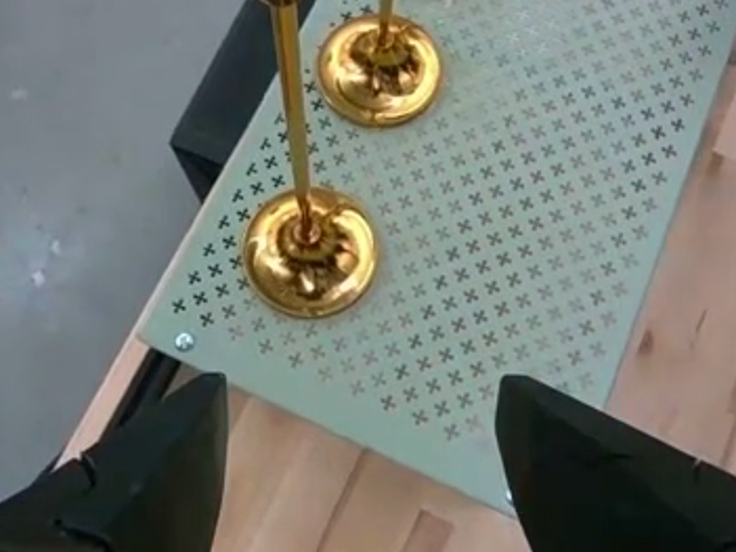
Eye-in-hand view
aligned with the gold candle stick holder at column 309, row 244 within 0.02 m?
No.

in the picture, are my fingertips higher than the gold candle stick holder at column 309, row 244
No.

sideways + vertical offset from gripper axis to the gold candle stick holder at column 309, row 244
Left: 0.008 m, down: 0.038 m.

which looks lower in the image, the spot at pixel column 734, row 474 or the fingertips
The spot at pixel column 734, row 474.

